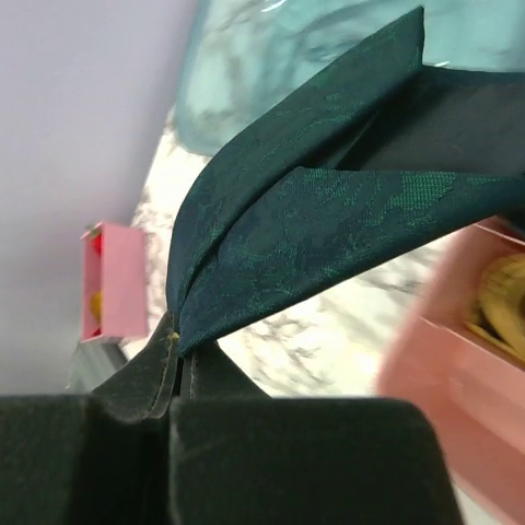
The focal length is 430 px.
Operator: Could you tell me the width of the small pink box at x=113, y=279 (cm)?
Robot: 9.5
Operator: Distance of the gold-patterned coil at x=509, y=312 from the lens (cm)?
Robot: 22.3
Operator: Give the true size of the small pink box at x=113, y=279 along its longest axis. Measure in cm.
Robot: 16.5
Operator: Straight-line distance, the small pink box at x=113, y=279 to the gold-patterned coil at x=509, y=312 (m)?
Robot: 0.484
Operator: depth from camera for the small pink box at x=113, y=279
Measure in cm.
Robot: 61.1
